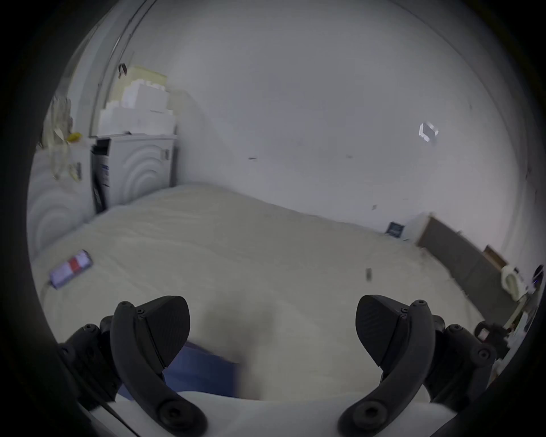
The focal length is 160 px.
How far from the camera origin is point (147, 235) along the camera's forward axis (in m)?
0.45

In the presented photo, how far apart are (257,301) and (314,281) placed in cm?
21.1

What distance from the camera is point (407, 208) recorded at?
104.5 cm

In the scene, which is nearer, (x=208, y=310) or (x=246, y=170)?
(x=208, y=310)

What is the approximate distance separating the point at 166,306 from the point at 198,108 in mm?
1363

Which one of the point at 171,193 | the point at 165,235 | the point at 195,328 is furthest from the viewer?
the point at 171,193

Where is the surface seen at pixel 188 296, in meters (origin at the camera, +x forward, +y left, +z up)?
(0.325, 0.203, -0.185)

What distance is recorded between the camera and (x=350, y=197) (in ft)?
3.56

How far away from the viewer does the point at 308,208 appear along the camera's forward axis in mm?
1152

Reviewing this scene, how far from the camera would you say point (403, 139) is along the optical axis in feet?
2.81

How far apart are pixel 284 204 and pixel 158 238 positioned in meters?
0.86

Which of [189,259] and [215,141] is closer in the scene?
[189,259]

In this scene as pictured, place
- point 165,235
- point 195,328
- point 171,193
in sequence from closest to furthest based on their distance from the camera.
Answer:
1. point 195,328
2. point 165,235
3. point 171,193

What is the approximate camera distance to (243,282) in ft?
1.38

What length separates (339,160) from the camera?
1.00 m

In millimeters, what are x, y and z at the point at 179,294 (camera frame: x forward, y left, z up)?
(319, 227, -181)

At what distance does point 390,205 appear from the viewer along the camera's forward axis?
1061 millimetres

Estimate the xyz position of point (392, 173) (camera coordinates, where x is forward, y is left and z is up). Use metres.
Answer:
(0.973, -0.893, 0.342)

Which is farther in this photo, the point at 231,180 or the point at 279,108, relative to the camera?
the point at 231,180

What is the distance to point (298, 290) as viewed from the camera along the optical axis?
0.44m

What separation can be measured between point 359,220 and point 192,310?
121.5 centimetres

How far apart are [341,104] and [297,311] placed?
1.20 metres

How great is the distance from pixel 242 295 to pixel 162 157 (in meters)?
1.05
